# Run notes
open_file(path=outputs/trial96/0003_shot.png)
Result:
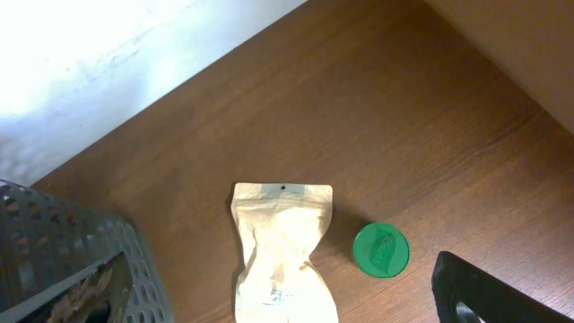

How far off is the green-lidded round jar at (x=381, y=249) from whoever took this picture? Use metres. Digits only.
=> 0.347
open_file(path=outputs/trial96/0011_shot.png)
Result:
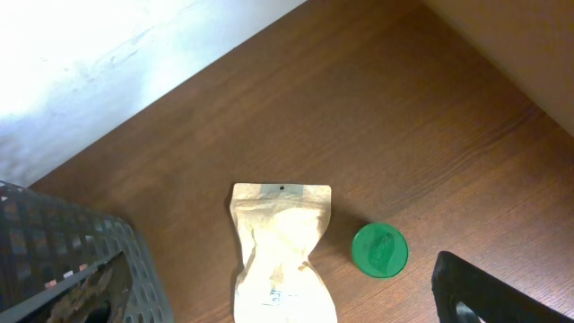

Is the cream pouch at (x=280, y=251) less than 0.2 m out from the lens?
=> No
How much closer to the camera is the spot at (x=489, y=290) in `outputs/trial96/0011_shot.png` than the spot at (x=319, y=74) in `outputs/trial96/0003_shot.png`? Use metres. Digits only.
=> 0.455
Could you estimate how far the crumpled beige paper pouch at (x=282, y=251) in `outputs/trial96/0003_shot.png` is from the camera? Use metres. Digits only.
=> 0.408
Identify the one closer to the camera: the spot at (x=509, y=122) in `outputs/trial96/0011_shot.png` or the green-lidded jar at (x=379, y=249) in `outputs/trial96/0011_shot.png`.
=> green-lidded jar at (x=379, y=249) in `outputs/trial96/0011_shot.png`
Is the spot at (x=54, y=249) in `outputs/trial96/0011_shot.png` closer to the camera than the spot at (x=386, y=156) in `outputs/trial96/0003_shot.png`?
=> Yes
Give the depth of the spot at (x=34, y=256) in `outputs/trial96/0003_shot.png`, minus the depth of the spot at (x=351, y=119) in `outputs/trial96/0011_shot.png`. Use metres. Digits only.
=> -0.225
